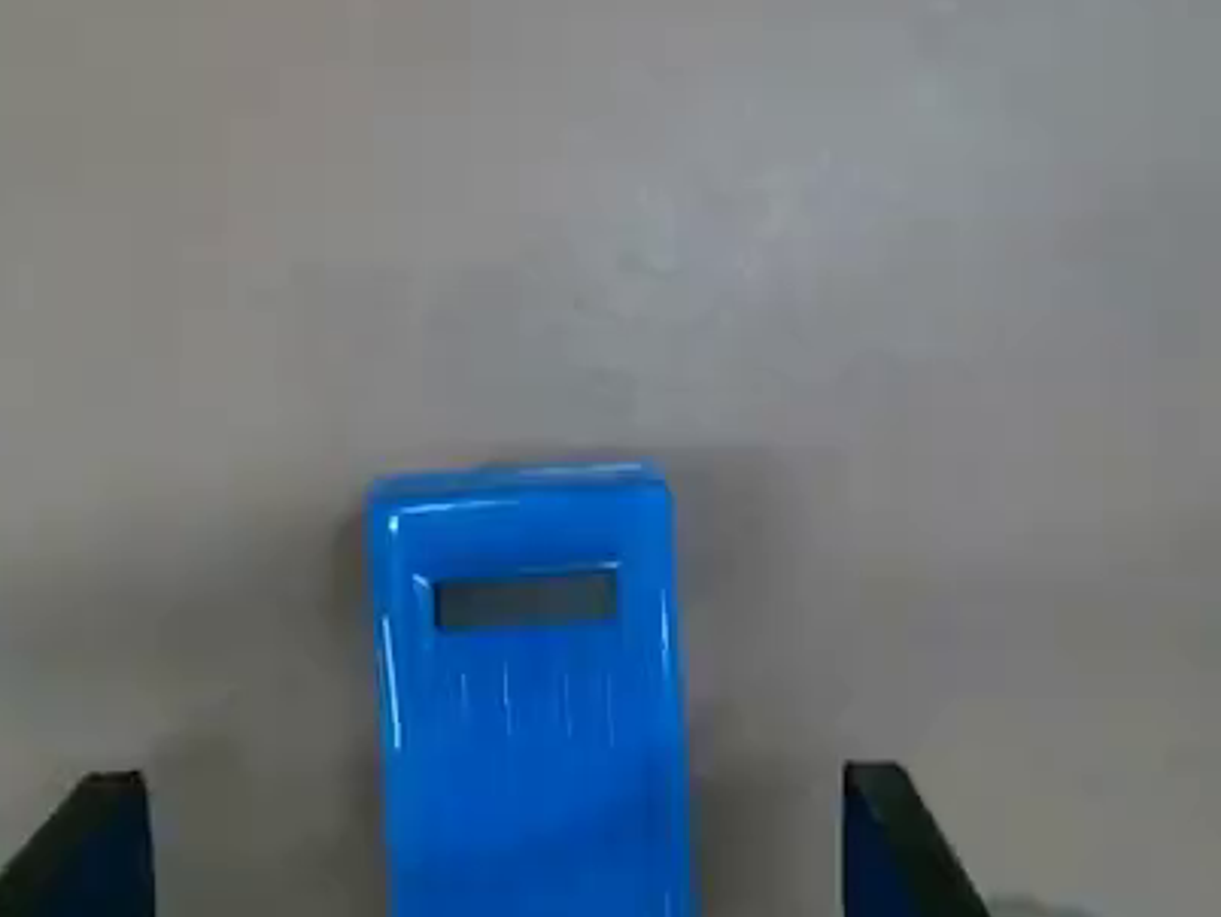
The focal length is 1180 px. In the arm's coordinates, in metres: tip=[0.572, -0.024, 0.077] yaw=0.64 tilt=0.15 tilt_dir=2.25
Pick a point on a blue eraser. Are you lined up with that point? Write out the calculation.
Blue eraser: at (517, 724)
Going straight down, the gripper lands at: (522, 702)
Offset right in the image ~ -0.002 m
Offset up in the image ~ -0.004 m
Image right, in the arm's axes = (cos(yaw), sin(yaw)) = (cos(0.64), sin(0.64)) = (0.802, 0.597)
Image up, in the arm's axes = (-sin(yaw), cos(yaw)) = (-0.597, 0.802)
Move = offset right * image right + offset up * image up = -0.002 * (0.802, 0.597) + (-0.004) * (-0.597, 0.802) = (0.001, -0.004) m
New position = tip + move = (0.572, -0.024) + (0.001, -0.004) = (0.573, -0.028) m
Length of the move = sqrt(0.001**2 + (-0.004)**2) = 0.004 m
Lined up (within 0.02 m)? 0.004 < 0.02, so yes
